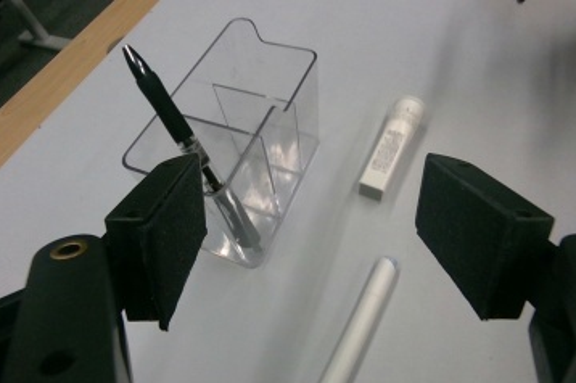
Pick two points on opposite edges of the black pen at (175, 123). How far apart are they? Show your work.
Physical size: about 13.8 cm
Opposite edges: (126, 45), (256, 250)
Apparent size = sqrt((256 - 126)^2 + (250 - 45)^2) = 243 px
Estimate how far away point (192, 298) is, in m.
0.244
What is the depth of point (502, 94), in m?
0.303
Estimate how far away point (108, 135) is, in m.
0.331
